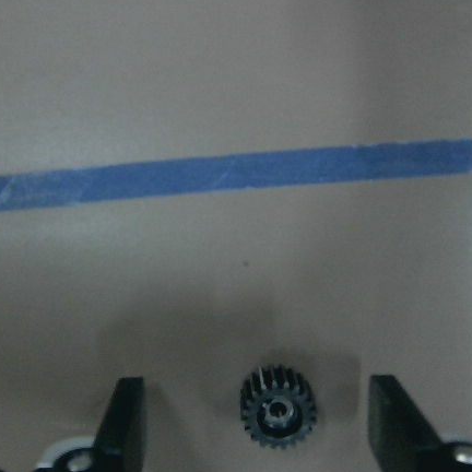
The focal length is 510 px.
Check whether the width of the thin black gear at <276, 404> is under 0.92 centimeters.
No

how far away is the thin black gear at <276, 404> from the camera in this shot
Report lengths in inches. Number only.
5.9

